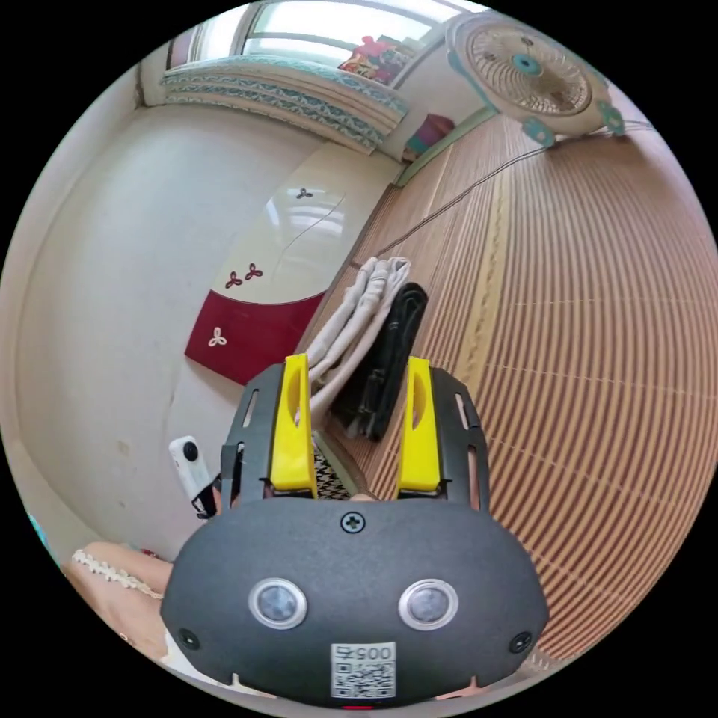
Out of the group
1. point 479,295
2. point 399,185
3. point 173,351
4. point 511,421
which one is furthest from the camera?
point 399,185

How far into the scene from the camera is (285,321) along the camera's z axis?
102.9cm

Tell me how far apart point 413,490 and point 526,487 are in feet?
0.589

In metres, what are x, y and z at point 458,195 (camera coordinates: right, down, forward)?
(0.293, -0.498, 0.466)

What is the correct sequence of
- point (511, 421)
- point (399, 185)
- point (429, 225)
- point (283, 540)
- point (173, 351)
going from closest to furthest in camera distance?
point (283, 540) < point (511, 421) < point (429, 225) < point (173, 351) < point (399, 185)

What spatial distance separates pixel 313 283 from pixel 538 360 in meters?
1.089

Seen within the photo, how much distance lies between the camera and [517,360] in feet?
0.659

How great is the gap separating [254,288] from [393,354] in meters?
0.936

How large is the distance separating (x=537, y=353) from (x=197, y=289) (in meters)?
1.398

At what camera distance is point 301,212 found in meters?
1.059

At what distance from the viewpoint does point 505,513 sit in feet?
0.476

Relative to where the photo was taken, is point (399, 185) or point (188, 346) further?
point (399, 185)

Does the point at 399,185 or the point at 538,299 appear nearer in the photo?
the point at 538,299

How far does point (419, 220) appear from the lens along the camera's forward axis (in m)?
0.663

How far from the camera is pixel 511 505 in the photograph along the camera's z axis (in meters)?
0.145

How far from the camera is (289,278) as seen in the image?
103.7 cm

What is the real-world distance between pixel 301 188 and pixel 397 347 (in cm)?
136.4

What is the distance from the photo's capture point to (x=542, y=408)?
0.509 feet

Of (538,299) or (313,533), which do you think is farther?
(538,299)

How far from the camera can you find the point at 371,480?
14.06 inches

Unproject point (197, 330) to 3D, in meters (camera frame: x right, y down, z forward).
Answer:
(-0.871, -0.179, 0.922)

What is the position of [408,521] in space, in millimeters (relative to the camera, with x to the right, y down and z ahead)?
(12, 40, 44)

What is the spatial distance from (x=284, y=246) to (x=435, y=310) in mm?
1029
